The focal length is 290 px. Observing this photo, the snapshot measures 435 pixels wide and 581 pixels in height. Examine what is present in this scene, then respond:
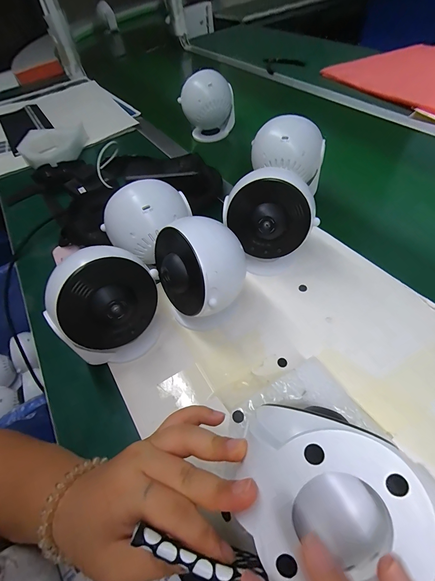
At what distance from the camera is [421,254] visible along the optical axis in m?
1.131

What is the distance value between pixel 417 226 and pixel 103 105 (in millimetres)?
1156

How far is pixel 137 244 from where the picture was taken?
344mm

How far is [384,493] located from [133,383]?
0.247 m

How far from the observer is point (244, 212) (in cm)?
33.8

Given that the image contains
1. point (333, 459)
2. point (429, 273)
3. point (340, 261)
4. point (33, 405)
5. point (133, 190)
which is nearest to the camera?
point (333, 459)

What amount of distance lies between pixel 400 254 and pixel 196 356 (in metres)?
1.158

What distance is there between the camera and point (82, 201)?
19.36 inches

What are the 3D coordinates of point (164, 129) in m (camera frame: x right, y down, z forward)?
(-0.148, -0.451, 0.808)

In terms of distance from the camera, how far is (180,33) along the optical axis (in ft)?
3.748

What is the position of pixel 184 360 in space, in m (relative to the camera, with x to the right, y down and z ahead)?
(-0.037, 0.080, 0.327)

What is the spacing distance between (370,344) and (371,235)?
3.365 feet

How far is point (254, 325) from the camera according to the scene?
1.129 feet

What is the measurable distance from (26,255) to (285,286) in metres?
0.419

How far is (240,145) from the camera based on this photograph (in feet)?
2.186

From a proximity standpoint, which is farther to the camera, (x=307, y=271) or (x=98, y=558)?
(x=307, y=271)

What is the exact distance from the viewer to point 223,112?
2.037ft

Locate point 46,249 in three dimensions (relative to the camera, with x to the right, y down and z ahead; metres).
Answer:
(-0.279, -0.067, 0.470)

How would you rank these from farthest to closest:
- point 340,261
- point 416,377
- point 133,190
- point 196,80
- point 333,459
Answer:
1. point 196,80
2. point 340,261
3. point 133,190
4. point 416,377
5. point 333,459

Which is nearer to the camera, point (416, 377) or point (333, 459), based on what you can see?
point (333, 459)

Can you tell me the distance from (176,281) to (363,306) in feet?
0.731

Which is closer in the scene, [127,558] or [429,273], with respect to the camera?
[127,558]

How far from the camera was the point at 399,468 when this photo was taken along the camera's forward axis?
14.1 centimetres
